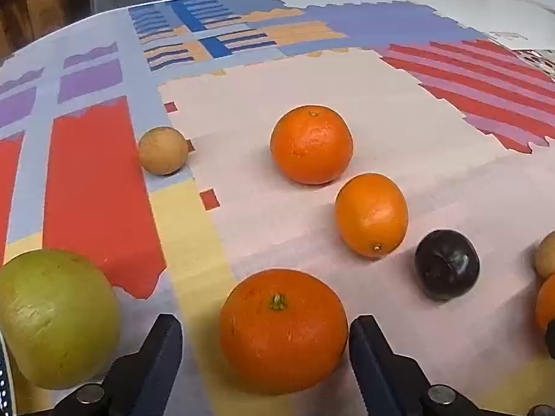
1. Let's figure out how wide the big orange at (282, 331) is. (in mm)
About 39 mm.
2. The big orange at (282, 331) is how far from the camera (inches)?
About 4.0 in.
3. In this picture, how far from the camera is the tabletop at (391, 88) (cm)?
About 25.4 cm.
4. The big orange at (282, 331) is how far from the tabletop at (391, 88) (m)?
About 0.220 m.
